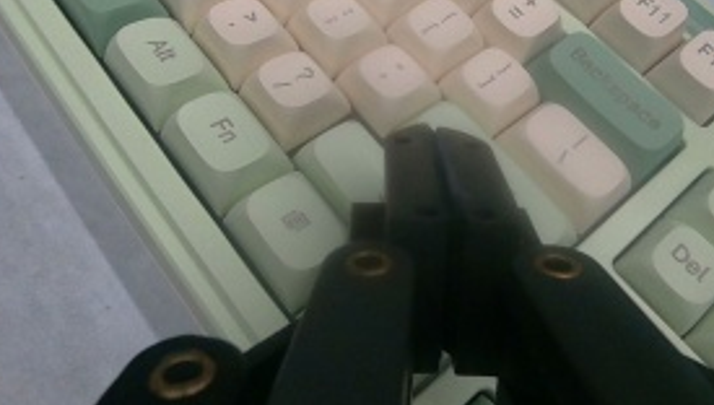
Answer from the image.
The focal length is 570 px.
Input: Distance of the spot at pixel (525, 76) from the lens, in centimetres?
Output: 12.3
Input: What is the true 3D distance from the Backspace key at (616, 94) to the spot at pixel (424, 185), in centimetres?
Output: 6.5
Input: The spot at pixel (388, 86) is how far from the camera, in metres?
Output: 0.119
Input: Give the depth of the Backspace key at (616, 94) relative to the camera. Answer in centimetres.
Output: 12.2
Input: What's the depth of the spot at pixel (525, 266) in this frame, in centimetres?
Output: 7.0
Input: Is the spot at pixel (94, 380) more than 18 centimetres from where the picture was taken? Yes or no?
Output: No
